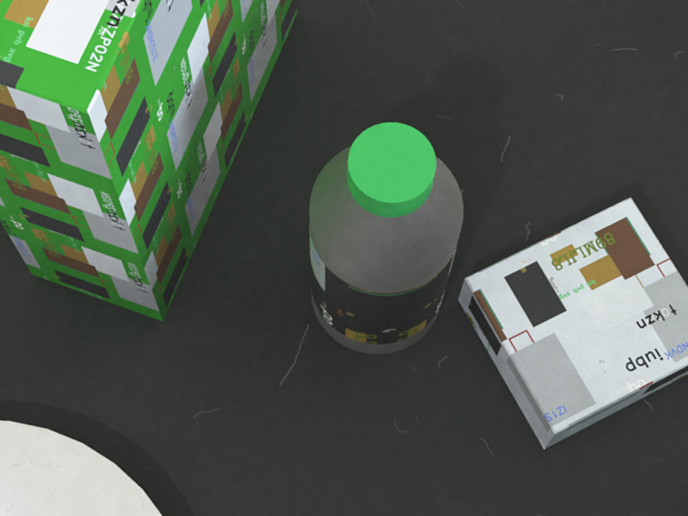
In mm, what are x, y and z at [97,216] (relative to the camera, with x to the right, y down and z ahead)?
(-87, -15, 477)

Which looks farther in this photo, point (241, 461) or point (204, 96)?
point (241, 461)

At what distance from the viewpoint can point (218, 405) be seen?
564mm

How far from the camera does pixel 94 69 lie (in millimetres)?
396

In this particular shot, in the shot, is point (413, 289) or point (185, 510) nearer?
point (413, 289)

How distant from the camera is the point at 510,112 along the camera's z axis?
615 mm

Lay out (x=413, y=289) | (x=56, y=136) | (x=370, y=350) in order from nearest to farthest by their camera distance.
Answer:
(x=56, y=136)
(x=413, y=289)
(x=370, y=350)

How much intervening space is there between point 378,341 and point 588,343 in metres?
0.085

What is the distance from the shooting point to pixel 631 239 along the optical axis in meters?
0.562

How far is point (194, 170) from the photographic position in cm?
53.9

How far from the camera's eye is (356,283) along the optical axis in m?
0.495

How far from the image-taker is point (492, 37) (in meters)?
0.628

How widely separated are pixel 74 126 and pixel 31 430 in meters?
0.176

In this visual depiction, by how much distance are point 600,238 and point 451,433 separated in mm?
103

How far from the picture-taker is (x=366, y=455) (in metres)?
0.558

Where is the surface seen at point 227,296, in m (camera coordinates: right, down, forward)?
(-0.050, 0.017, 0.581)

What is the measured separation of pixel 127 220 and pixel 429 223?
10.6 cm
